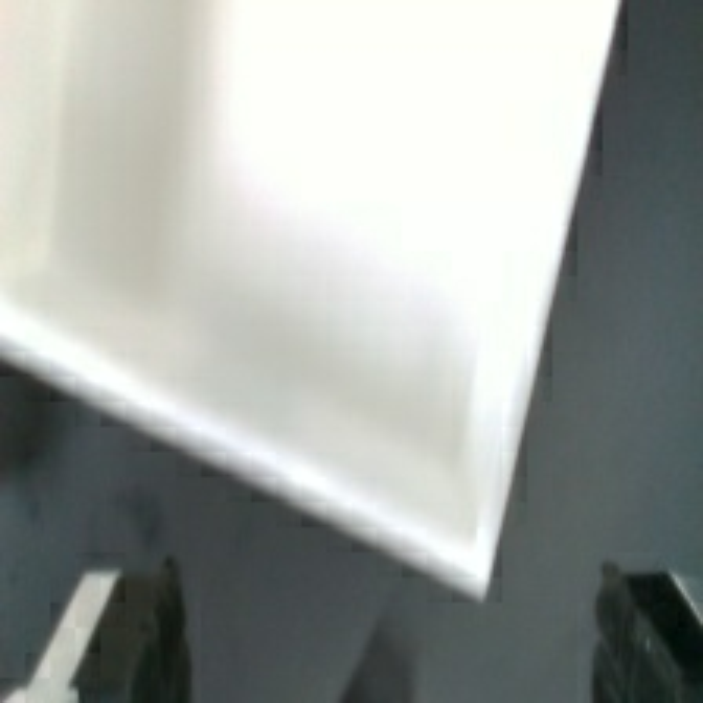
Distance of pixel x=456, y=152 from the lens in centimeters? 21.3
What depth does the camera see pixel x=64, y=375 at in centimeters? 22.5
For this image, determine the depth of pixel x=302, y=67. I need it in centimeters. 20.8
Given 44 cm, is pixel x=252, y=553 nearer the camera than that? Yep
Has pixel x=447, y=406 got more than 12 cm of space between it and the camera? Yep
